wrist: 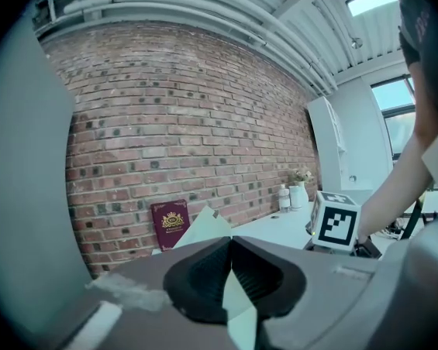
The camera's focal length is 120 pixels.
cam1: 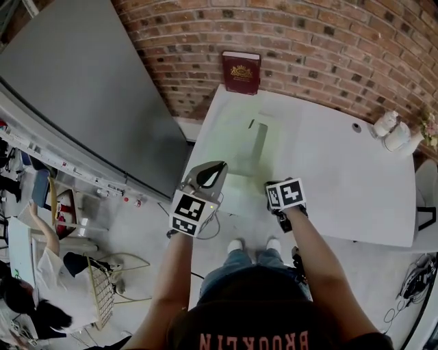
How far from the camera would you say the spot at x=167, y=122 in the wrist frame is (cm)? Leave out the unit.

54.7

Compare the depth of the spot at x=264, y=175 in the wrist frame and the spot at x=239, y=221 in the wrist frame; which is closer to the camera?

spot at x=239, y=221 in the wrist frame

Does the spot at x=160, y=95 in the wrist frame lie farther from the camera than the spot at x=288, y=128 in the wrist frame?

No.

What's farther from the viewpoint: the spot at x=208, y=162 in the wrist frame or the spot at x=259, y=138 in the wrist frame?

spot at x=259, y=138 in the wrist frame

